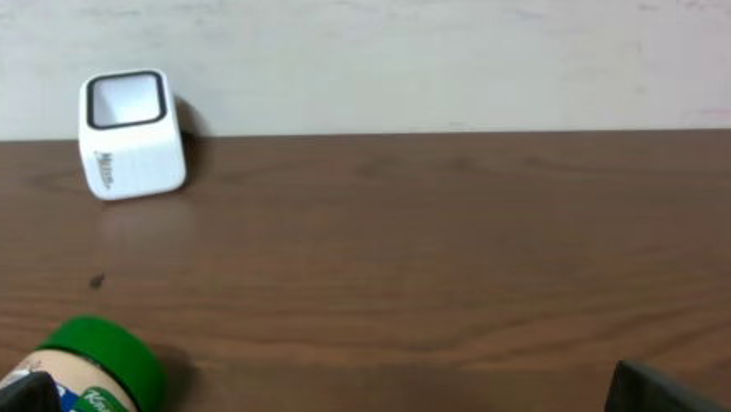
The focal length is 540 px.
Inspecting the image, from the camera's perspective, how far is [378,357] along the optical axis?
0.319 meters

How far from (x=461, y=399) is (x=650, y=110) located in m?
0.438

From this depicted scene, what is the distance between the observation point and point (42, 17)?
539 mm

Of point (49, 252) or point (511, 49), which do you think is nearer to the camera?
point (49, 252)

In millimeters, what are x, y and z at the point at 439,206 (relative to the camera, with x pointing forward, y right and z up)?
(471, 63, 0)

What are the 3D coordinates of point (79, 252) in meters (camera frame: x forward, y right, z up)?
(0.411, -0.227, -0.037)

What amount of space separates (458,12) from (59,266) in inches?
16.79

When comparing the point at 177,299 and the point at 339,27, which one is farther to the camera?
the point at 339,27

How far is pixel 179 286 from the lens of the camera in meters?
0.376

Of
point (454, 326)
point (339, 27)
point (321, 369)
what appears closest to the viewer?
point (321, 369)

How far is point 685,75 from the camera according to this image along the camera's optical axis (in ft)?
1.882

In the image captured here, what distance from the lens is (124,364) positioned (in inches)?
9.45

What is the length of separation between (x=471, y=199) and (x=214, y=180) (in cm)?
24.1

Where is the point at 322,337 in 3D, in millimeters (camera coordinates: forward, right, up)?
(334, -27, -82)

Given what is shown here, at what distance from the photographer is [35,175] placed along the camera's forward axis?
1.726ft

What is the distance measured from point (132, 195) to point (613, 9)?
489 millimetres

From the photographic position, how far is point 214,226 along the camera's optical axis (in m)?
0.444

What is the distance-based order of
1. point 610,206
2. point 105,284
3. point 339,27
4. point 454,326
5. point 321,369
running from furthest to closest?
point 339,27 → point 610,206 → point 105,284 → point 454,326 → point 321,369

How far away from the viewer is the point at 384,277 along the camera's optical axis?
0.386m

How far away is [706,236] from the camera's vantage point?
1.405 feet

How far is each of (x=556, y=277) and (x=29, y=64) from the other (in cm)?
56.8

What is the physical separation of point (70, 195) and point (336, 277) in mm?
285

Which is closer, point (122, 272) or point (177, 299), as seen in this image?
point (177, 299)
